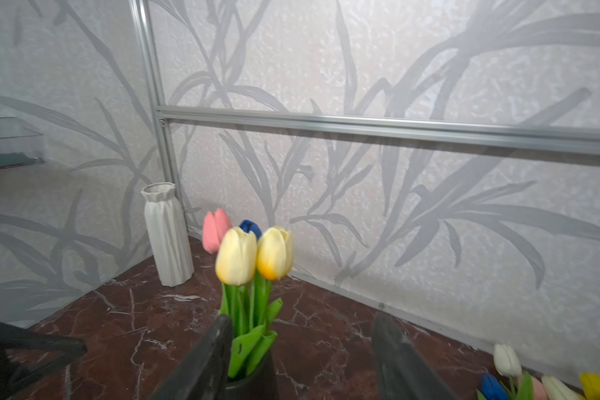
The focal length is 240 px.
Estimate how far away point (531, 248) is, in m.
0.421
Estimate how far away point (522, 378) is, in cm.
36.7
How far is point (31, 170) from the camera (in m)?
0.543
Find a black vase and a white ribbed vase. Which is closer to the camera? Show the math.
Black vase: at (256, 387), depth ≈ 22.4 cm
White ribbed vase: at (163, 213), depth ≈ 55.6 cm
Comparison: 22.4 < 55.6
Answer: black vase
